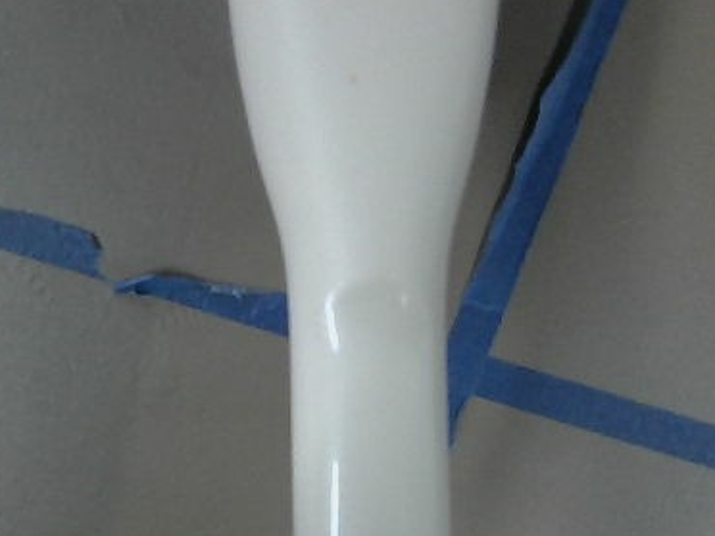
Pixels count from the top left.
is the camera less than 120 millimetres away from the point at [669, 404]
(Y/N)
N
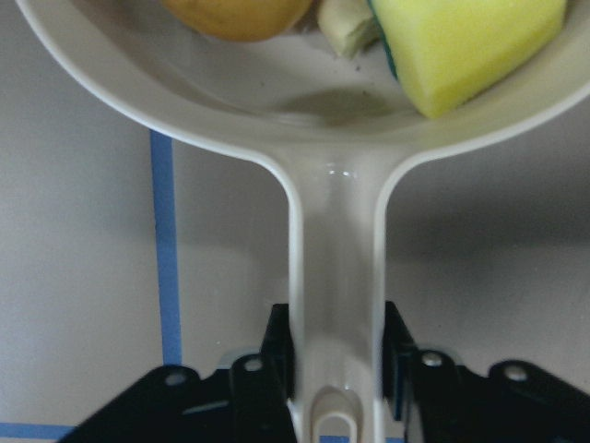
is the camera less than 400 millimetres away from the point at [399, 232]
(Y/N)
Y
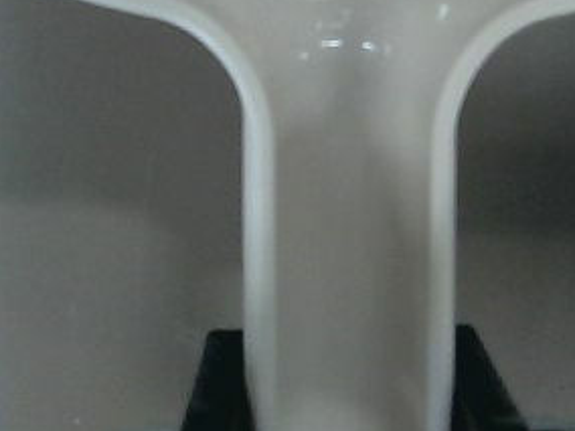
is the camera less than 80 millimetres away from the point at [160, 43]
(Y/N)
N
